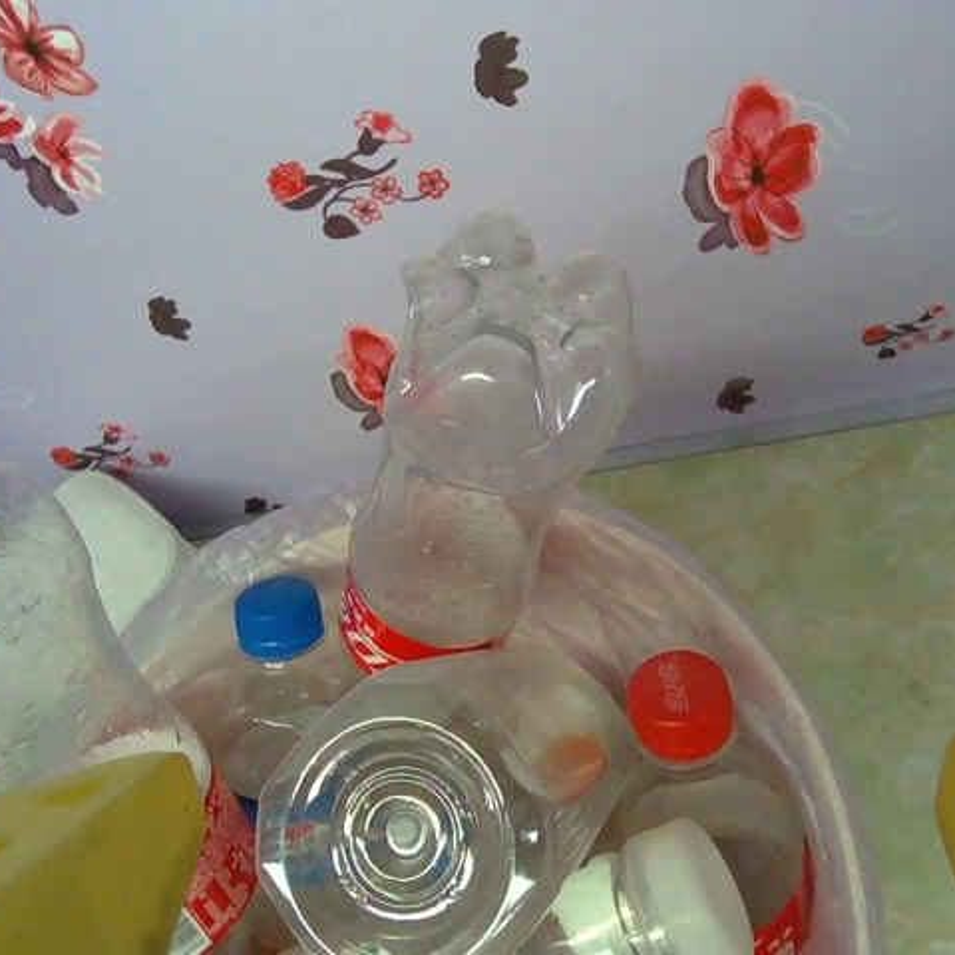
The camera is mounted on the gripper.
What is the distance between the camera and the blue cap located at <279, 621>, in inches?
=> About 10.8 in.
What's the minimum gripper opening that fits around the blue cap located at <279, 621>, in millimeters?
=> About 30 mm.
